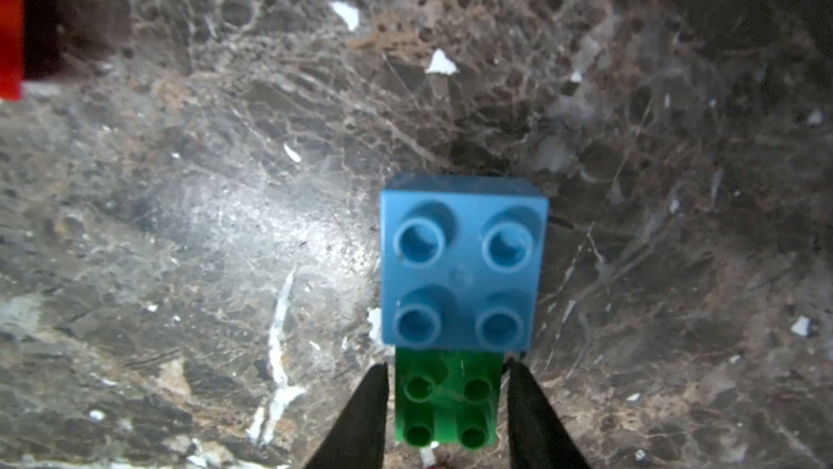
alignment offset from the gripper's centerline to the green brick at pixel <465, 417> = 0.2 in right and 0.1 in down.
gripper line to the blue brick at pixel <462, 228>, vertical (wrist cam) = 2.2 in up.
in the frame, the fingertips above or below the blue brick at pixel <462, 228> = Below.
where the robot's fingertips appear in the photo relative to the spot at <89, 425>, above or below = Above.
